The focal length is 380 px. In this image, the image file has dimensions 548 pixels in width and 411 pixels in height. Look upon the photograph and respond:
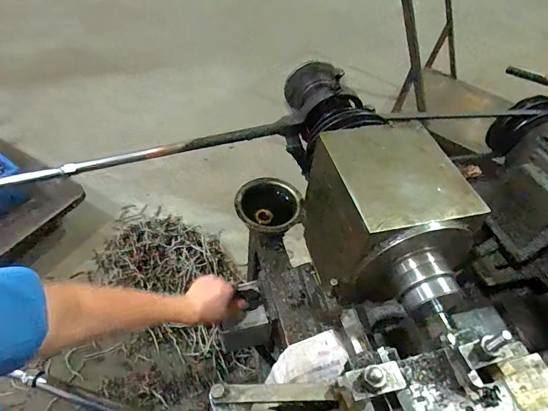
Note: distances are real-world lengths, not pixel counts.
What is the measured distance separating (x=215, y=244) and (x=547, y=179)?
3.805 ft

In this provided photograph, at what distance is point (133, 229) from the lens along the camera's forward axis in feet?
5.262

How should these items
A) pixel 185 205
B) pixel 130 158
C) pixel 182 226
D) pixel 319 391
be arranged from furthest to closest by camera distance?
pixel 185 205 → pixel 182 226 → pixel 130 158 → pixel 319 391

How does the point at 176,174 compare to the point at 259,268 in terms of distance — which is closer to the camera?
the point at 259,268

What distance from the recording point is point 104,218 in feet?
5.484

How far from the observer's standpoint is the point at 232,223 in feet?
5.661

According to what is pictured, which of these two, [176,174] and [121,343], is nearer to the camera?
[121,343]

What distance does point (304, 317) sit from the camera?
0.666 meters

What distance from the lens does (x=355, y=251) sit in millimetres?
454

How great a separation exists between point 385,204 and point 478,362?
18.6cm

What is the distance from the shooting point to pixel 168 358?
1300mm

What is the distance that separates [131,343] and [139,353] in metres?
0.043

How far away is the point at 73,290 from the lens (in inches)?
17.80

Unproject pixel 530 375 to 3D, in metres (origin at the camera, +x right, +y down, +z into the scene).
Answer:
(0.307, 0.204, 0.461)

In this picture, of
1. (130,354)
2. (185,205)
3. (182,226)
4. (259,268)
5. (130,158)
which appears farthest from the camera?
(185,205)

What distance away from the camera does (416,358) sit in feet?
1.387

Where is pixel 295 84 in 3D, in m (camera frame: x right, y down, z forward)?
(0.039, -0.220, 0.698)

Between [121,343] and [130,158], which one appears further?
[121,343]

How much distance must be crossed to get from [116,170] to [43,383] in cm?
157.5

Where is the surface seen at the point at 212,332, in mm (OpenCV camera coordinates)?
(-209, 434, 1303)

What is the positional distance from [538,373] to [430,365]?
0.516 feet

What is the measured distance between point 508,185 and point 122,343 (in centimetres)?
123.4

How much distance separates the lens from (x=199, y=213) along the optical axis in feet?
5.793
